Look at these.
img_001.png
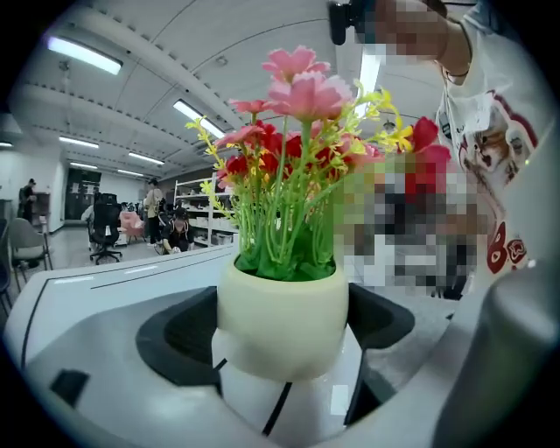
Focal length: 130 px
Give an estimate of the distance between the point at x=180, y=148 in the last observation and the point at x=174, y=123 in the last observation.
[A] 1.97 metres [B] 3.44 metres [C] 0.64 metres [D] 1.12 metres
[D]
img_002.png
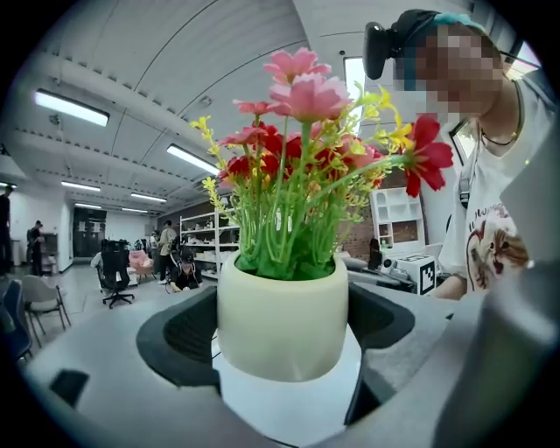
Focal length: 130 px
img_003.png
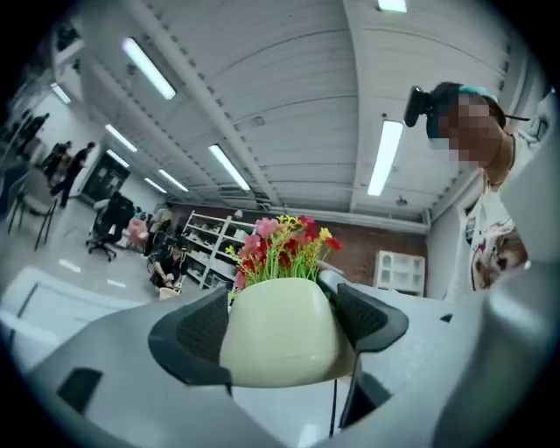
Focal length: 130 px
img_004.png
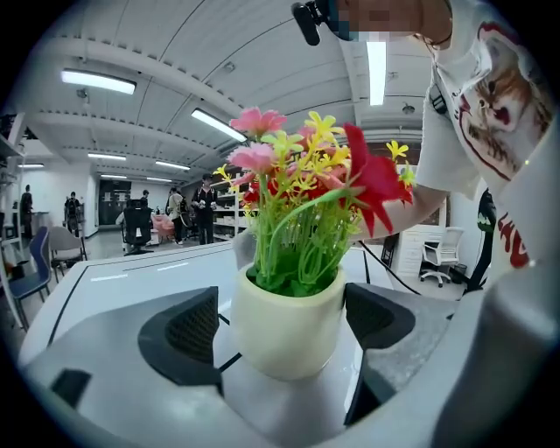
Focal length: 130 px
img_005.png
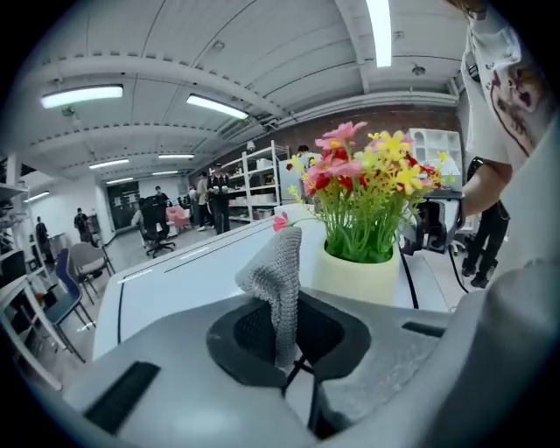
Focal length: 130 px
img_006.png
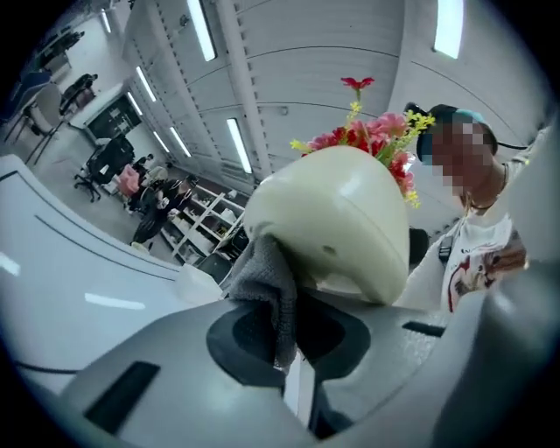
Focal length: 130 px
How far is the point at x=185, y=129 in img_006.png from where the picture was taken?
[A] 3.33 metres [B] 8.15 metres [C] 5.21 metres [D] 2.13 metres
[A]
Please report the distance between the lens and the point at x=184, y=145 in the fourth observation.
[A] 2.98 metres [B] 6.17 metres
[A]
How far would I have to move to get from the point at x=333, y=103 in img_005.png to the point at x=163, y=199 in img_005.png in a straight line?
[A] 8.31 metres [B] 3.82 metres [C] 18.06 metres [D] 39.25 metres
[B]
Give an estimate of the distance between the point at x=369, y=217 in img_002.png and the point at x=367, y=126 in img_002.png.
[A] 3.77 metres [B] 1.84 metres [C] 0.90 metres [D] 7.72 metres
[B]
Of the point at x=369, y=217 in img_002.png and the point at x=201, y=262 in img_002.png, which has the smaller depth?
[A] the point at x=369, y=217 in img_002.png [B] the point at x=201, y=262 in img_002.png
[A]
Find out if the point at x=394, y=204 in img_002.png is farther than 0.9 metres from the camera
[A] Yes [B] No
[A]
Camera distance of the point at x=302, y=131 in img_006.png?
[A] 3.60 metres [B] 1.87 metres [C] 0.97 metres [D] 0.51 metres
[B]
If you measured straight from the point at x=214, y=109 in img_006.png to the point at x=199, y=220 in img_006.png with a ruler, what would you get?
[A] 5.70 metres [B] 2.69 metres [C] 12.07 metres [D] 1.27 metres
[B]
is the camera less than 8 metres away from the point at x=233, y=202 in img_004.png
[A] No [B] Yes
[B]
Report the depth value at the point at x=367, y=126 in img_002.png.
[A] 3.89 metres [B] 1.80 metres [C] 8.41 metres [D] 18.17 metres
[B]
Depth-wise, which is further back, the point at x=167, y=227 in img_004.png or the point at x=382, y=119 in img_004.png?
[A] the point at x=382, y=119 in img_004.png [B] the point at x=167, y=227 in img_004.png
[B]
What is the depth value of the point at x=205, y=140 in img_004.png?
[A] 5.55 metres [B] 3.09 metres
[B]
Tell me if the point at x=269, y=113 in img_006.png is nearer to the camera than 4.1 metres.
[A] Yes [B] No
[A]
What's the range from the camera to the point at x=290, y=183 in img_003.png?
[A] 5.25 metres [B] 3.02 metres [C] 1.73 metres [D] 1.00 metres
[B]
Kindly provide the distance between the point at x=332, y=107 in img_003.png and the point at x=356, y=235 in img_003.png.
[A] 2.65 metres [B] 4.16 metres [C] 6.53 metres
[A]
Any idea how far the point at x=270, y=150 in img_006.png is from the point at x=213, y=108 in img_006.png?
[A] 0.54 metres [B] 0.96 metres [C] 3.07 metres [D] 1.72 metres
[D]
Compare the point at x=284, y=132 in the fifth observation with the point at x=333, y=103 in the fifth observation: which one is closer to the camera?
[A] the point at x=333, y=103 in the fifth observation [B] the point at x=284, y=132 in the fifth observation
[A]
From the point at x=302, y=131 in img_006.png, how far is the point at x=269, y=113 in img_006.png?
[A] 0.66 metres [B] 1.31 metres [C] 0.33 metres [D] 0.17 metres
[A]
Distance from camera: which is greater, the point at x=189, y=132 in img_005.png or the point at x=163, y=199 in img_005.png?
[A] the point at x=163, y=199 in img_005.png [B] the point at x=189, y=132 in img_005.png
[B]
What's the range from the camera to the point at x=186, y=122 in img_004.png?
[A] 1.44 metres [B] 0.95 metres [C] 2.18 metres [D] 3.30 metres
[C]
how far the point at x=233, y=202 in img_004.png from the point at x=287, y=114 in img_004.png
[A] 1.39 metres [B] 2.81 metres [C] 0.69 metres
[B]
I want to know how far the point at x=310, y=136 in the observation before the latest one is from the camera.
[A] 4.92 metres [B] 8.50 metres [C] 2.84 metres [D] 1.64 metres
[C]
